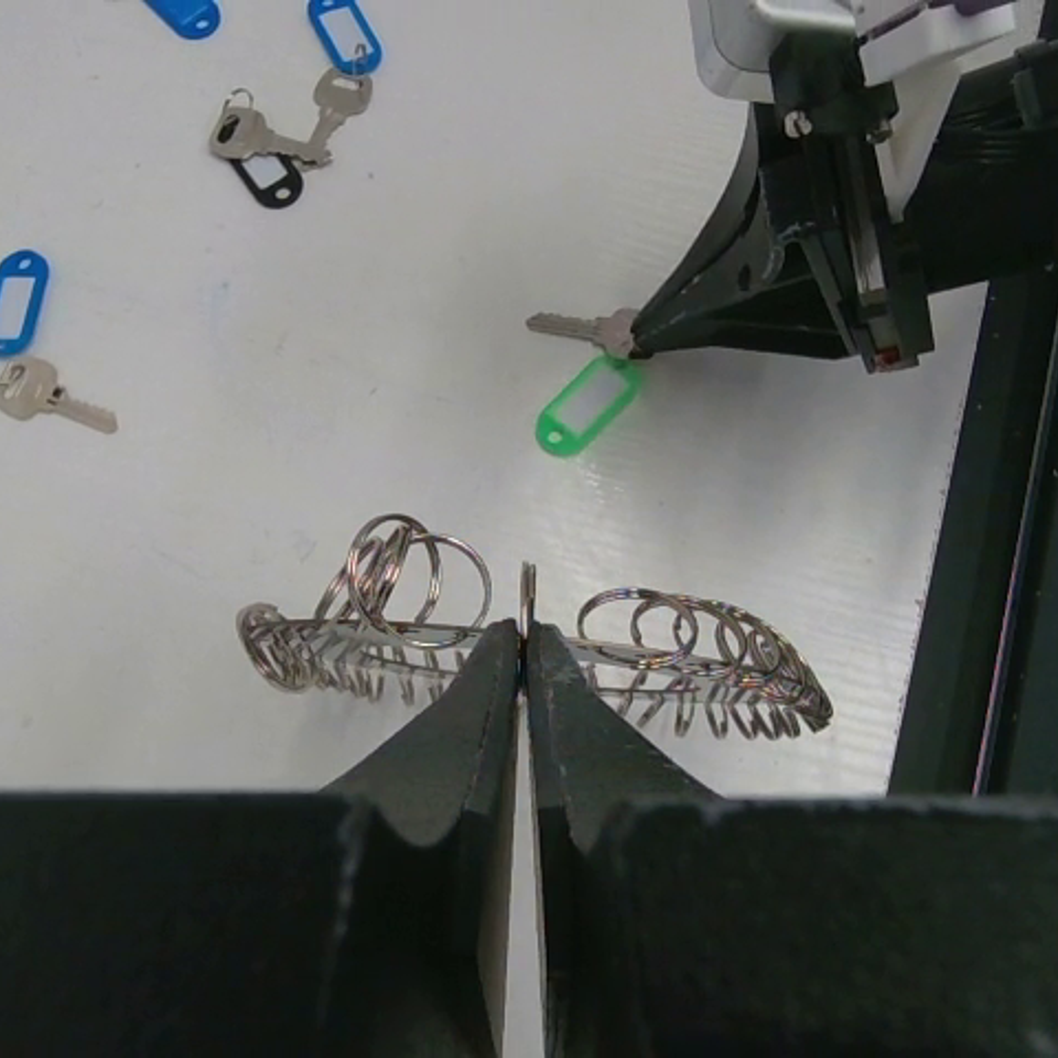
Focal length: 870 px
Poking the blue-tagged key seen at 20,281 so it moves toward the image's vertical centre line: left or right side?
1) left
2) right
1
In a left-to-right mirrored copy of this picture, which half holds the blue-tagged key seen at 20,281: left or right?
1) left
2) right
2
